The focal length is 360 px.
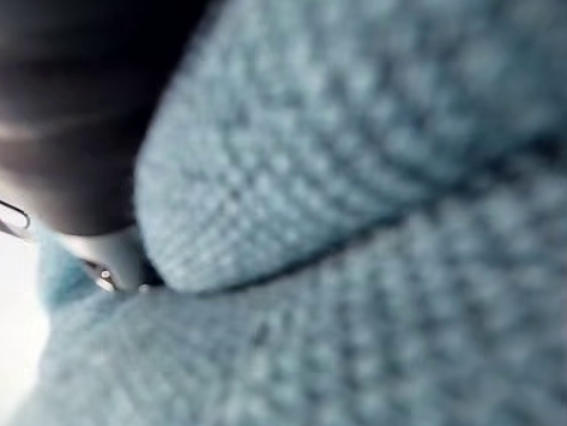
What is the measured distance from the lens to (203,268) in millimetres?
80

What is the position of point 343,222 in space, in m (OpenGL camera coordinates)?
(0.010, -0.002, -0.062)

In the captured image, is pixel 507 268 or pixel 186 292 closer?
pixel 507 268

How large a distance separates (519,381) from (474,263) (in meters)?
0.016

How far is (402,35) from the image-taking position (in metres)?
0.044

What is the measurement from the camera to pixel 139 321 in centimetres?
9.0

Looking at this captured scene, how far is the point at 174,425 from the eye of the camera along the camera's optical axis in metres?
0.064

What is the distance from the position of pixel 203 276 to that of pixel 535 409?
0.061 meters

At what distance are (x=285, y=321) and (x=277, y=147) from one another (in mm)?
32

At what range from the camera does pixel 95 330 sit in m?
0.095

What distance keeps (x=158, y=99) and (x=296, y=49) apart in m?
0.024

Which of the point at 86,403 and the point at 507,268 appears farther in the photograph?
the point at 86,403

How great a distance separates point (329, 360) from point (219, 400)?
21mm

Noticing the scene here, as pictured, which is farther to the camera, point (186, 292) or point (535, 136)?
point (186, 292)

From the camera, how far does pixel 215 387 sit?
65 millimetres

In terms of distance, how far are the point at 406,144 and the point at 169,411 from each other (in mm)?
62

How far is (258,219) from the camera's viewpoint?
6.6 cm

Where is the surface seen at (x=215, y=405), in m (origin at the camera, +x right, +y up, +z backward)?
(-0.012, -0.034, -0.062)

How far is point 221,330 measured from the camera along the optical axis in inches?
2.93

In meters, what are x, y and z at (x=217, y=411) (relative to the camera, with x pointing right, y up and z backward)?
(-0.011, -0.034, -0.062)

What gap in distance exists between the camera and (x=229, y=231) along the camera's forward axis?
71mm
